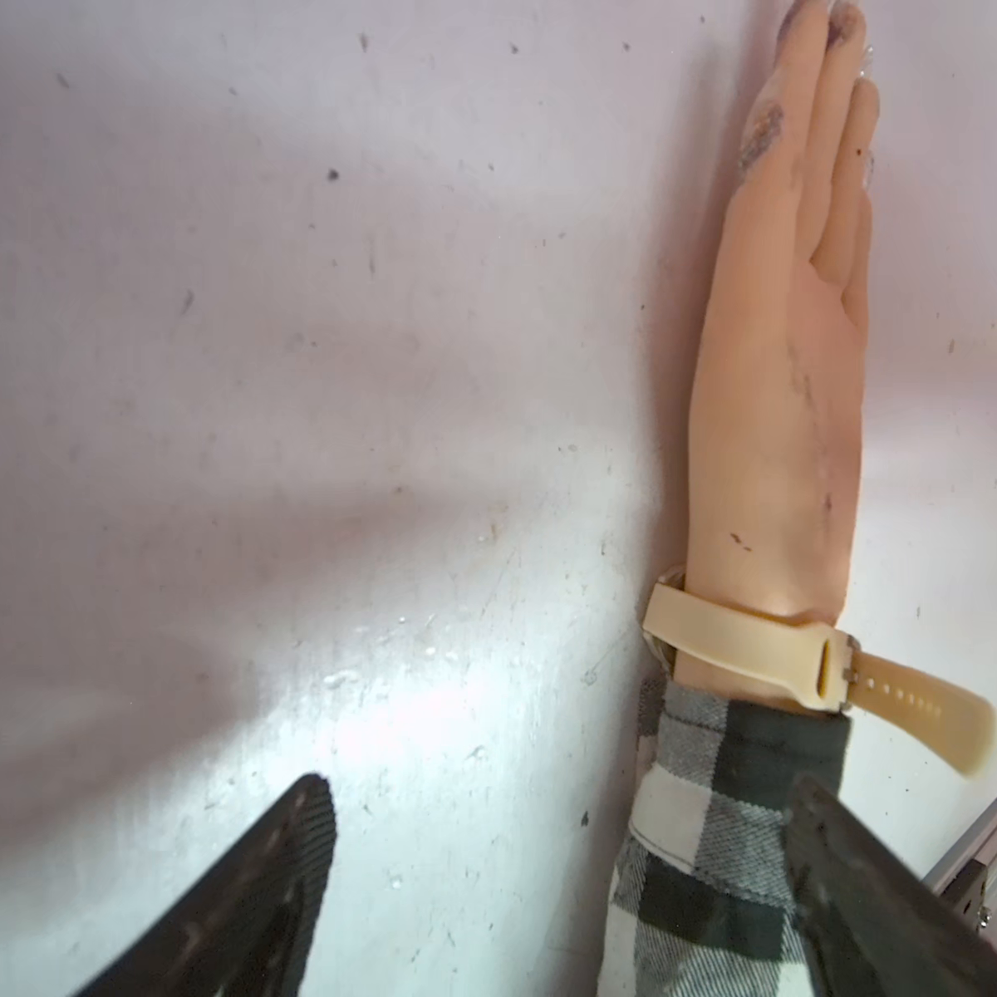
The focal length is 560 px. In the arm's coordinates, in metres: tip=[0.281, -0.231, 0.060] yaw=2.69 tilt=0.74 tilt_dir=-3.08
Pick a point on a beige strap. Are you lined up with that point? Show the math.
Beige strap: at (805, 659)
Where the gripper would land if lowered vertically: (427, 700)
Offset right in the picture ≈ 0.088 m
Offset up in the picture ≈ 0.002 m
Picture right, in the arm's axes = (cos(yaw), sin(yaw)) = (cos(2.69), sin(2.69)) = (-0.900, 0.436)
Picture up, in the arm's axes = (-sin(yaw), cos(yaw)) = (-0.436, -0.900)
Move = offset right · picture right + offset up · picture up = 0.088 · (-0.900, 0.436) + 0.002 · (-0.436, -0.900) = (-0.080, 0.037) m
New position = tip + move = (0.281, -0.231) + (-0.080, 0.037) = (0.201, -0.194) m
Distance to move = √((-0.080)² + 0.037²) = 0.088 m
Lined up (within 0.02 m)? 0.088 ≥ 0.02, so no
